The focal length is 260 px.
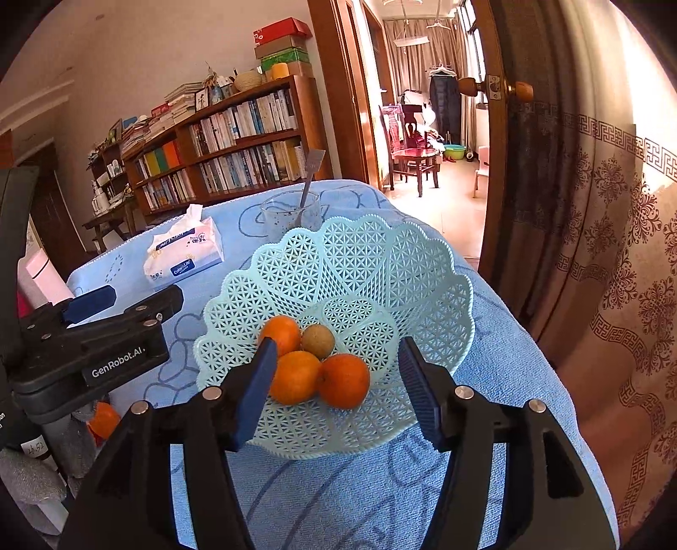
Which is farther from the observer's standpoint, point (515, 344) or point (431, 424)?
point (515, 344)

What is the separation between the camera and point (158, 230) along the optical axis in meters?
0.454

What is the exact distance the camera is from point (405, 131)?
2538 millimetres

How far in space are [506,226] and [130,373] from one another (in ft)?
3.456

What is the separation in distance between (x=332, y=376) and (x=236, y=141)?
1402 millimetres

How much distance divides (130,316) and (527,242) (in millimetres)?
1063

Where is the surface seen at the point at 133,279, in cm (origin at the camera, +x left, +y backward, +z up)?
(37.2, -37.4, -0.3)

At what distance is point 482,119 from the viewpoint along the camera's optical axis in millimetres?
2966

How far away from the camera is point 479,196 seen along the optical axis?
2.299 m

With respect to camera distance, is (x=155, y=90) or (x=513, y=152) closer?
(x=513, y=152)

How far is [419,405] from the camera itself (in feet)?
0.271

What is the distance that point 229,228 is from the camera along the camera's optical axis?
17.13 inches

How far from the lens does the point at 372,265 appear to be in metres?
0.251

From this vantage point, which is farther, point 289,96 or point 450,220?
point 450,220

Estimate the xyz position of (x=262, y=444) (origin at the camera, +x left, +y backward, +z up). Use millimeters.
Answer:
(41, -120, -93)

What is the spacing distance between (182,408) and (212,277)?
290 millimetres

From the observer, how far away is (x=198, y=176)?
4.565ft

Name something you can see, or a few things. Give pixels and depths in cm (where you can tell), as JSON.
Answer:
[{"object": "light blue lattice basket", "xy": [423, 271], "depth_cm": 20.9}, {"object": "small brown fruit", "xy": [317, 339], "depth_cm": 19.3}, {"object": "curtain", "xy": [614, 296]}]
